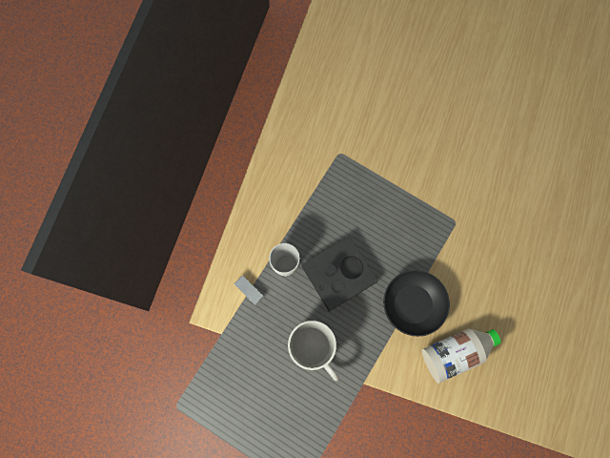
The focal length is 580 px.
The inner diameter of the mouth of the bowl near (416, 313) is 4.8 in.
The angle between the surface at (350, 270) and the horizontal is 0 deg.
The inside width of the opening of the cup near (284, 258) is 2.1 in.
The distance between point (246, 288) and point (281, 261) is 3.5 in.
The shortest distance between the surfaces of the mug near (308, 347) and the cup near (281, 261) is 3.7 in.
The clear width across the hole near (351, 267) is 1.8 in.
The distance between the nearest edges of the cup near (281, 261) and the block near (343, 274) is 0.3 in.
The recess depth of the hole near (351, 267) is 0.7 in.
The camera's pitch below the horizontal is 77 deg.
